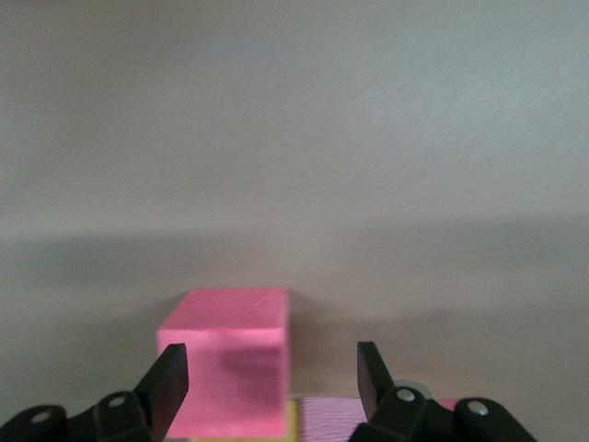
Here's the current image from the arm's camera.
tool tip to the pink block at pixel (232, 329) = 2.6 cm
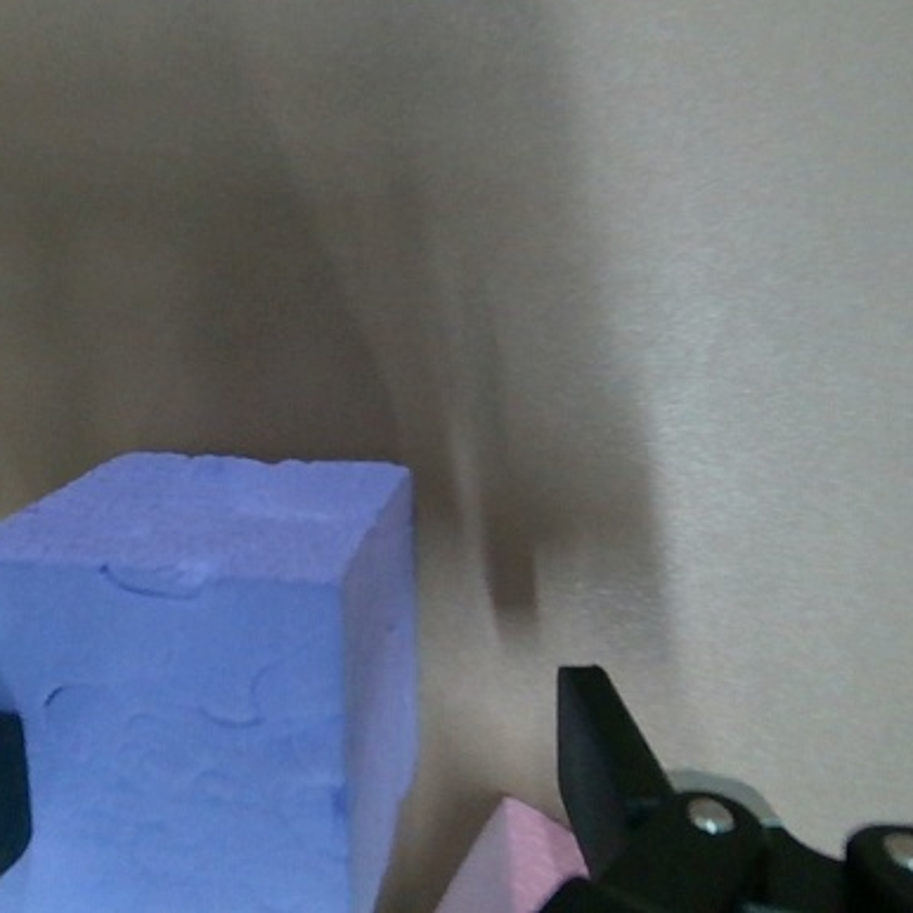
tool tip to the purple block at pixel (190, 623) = 4.8 cm
